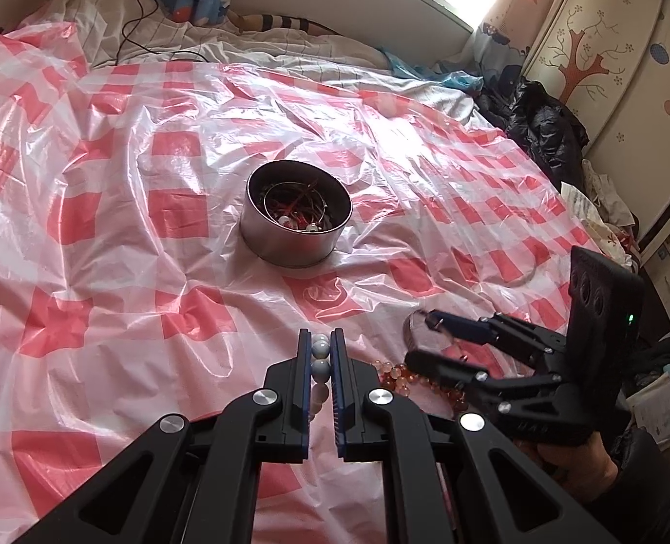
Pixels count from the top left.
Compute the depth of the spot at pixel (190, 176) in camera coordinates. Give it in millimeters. Maybe 266 mm.
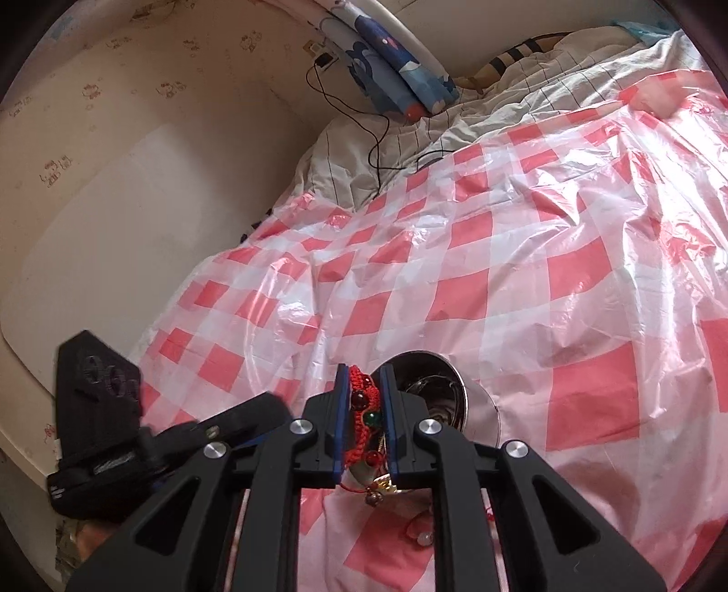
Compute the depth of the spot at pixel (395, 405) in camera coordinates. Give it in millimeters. Maybe 88 mm.
